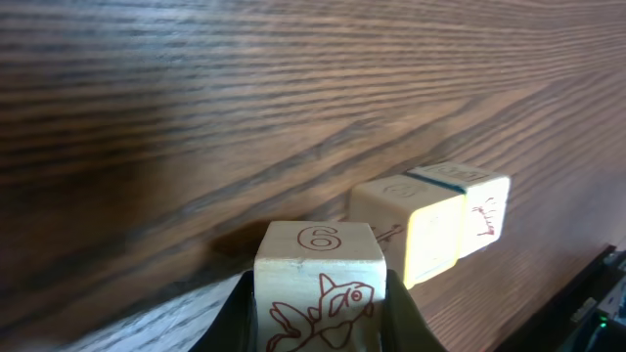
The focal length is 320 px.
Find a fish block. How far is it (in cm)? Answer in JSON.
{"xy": [320, 268], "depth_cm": 7.6}
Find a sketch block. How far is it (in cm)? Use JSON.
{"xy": [485, 185], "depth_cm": 12.1}
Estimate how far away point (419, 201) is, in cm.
10.7
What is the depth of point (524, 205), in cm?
21.6
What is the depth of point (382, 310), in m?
0.078
